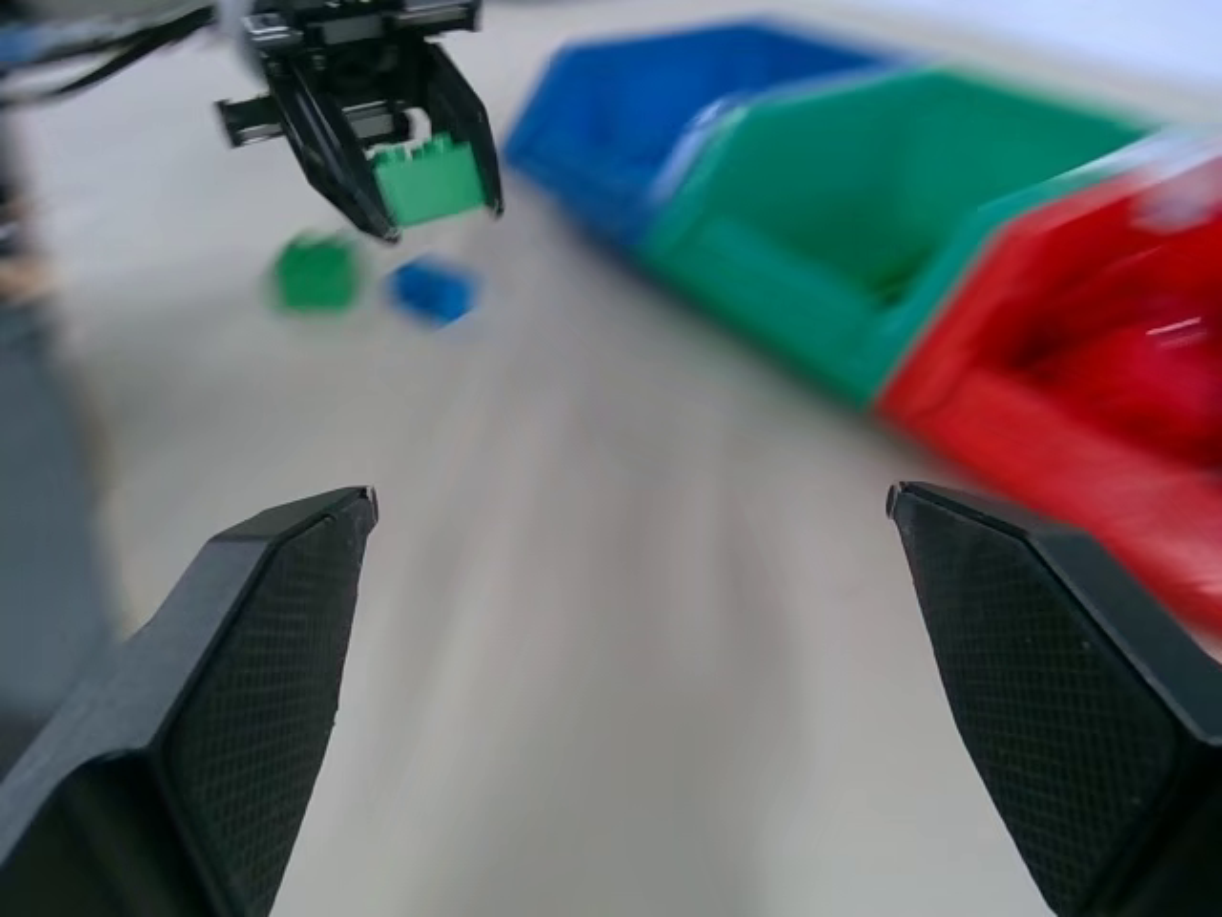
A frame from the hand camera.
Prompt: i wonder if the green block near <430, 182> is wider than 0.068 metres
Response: no

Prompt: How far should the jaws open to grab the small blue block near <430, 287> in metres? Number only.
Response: 0.035

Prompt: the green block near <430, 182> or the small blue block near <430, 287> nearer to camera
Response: green block

